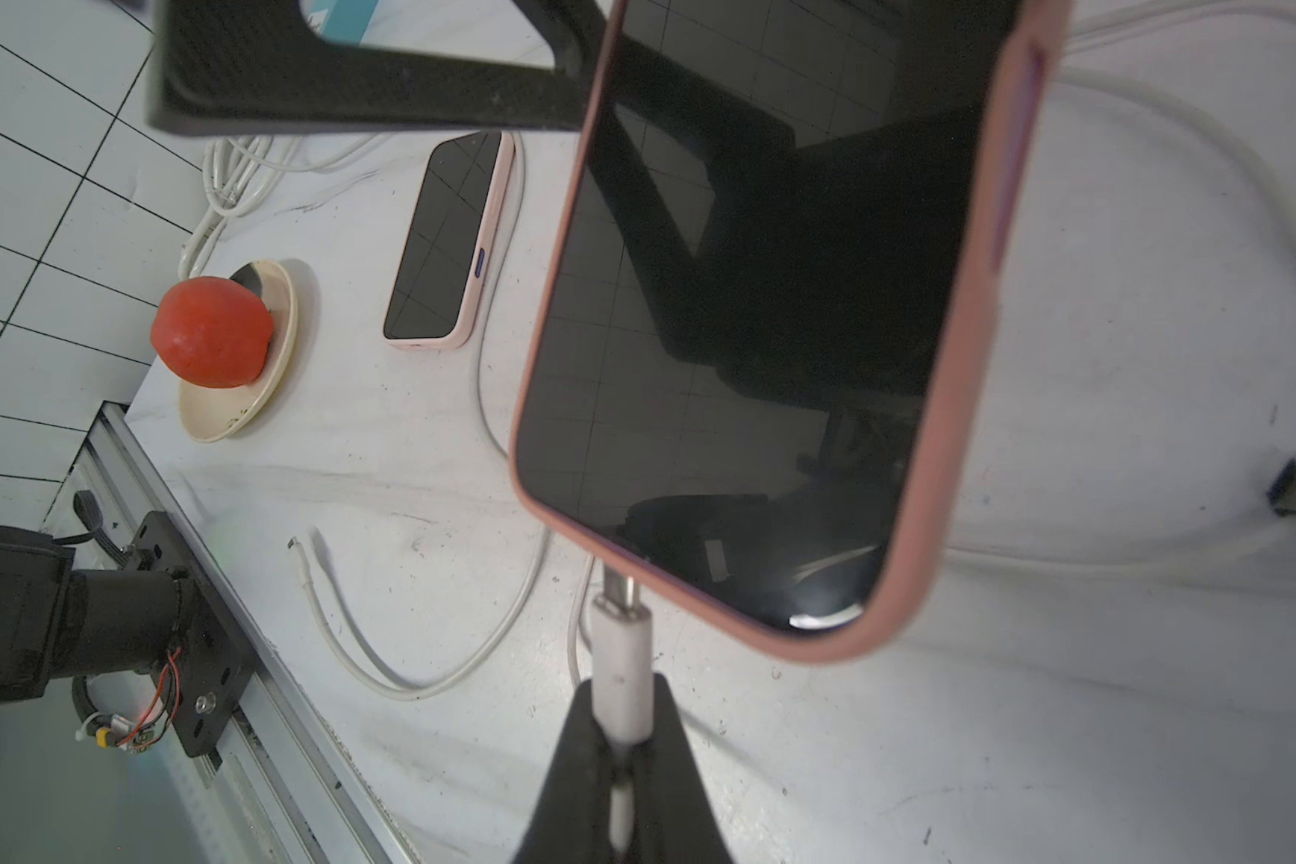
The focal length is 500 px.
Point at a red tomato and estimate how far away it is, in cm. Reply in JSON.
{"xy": [210, 333], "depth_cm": 37.1}
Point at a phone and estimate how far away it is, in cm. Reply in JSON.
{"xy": [762, 339], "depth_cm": 7.8}
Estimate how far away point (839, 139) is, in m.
0.072
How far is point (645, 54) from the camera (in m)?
0.096
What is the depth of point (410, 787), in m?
0.255
